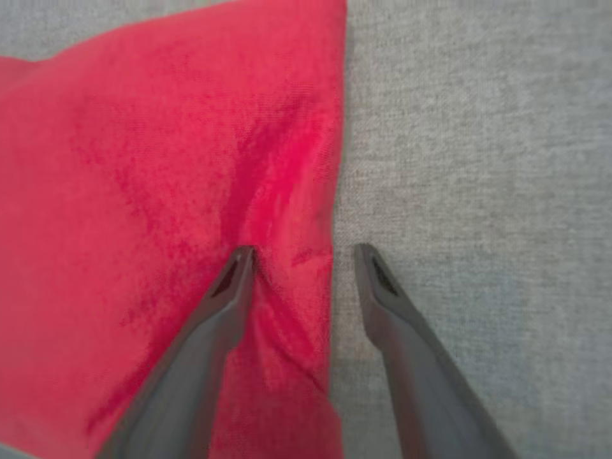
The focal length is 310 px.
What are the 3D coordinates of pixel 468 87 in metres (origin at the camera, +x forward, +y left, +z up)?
(0.086, -0.044, 0.039)

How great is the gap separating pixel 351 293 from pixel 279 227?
0.030m

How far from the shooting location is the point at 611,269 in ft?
0.262

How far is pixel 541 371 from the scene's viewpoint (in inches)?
3.36

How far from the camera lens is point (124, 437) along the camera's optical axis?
53 mm

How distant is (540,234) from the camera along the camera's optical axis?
8.3 centimetres

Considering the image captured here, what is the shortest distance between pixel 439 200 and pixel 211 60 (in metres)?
0.080

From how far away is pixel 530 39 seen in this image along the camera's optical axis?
83 mm

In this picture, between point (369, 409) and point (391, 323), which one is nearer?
point (391, 323)

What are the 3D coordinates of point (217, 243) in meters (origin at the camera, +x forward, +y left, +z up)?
(0.099, 0.028, -0.005)

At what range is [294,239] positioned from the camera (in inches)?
3.64

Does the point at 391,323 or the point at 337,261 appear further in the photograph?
the point at 337,261

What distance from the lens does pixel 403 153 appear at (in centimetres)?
9.1

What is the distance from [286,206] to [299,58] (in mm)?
42

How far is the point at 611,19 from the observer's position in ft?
0.257

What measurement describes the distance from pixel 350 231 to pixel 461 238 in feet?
0.099

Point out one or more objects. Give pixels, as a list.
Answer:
- garment (76,223)
